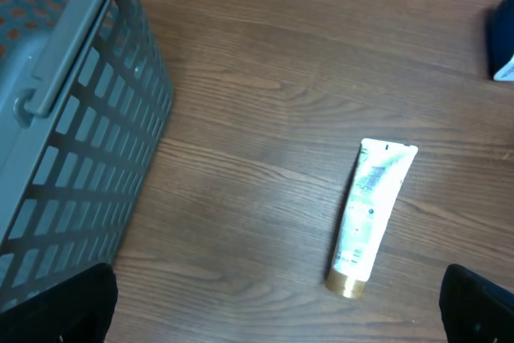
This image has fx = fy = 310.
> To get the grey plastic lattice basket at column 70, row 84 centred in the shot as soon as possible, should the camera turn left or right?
left
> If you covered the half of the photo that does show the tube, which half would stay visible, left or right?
left
